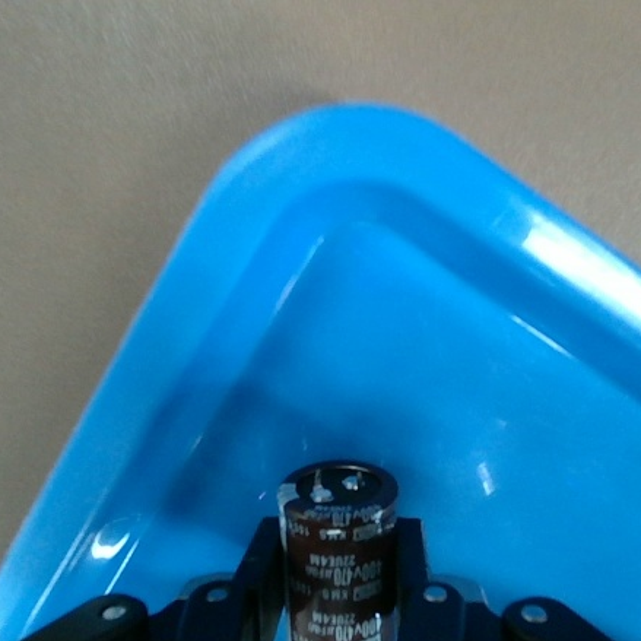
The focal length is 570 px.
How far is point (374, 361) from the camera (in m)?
0.151
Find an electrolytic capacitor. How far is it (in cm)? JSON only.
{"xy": [338, 561], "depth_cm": 13.0}
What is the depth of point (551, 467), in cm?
16.0
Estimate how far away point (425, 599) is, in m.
0.116
